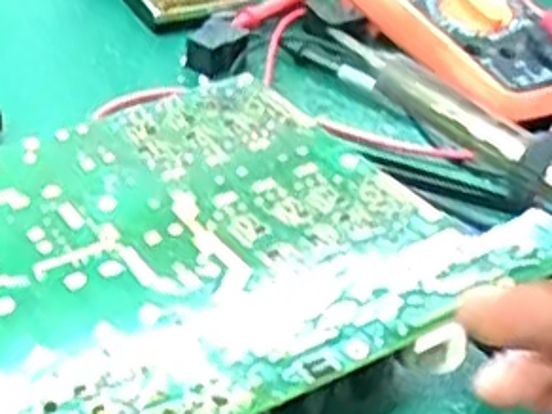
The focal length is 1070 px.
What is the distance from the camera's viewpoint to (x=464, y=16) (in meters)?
0.627

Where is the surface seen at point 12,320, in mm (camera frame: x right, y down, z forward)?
(-94, 41, 378)

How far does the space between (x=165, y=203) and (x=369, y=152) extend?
90 mm

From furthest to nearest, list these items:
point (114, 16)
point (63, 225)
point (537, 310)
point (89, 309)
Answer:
1. point (114, 16)
2. point (63, 225)
3. point (89, 309)
4. point (537, 310)

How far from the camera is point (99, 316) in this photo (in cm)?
37.8

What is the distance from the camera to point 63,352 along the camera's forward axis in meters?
0.360

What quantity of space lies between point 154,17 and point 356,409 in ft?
1.129

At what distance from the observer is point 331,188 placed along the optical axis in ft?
1.445

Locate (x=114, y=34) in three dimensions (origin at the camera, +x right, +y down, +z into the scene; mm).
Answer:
(-100, -107, 660)

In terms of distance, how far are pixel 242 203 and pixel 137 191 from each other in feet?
0.147

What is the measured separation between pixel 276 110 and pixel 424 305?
0.494ft

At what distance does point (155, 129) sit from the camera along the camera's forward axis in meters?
0.485

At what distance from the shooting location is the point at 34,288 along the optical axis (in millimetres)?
391

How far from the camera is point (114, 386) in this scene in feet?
1.143

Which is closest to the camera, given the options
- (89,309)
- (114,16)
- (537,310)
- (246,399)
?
(537,310)

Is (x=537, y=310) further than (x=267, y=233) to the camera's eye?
No

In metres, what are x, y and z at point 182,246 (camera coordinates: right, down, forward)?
(-0.036, 0.015, 0.412)

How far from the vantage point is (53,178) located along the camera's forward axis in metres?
0.450

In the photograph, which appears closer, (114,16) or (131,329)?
(131,329)

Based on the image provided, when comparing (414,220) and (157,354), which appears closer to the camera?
(157,354)

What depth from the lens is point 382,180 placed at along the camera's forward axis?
441 mm

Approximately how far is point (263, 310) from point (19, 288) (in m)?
0.091

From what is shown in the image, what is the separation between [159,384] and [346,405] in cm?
8.1
